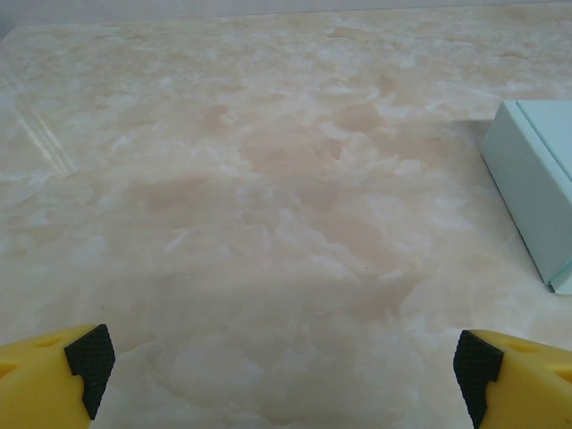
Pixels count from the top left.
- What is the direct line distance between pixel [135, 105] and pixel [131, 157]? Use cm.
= 6.5
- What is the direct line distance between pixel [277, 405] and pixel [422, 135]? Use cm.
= 20.2
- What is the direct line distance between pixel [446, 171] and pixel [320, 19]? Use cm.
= 24.6
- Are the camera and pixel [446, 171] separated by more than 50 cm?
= No
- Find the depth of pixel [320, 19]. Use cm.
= 37.7
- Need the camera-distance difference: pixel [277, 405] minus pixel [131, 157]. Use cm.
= -10.0
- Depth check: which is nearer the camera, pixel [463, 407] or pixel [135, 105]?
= pixel [463, 407]
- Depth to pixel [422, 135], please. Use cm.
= 25.2
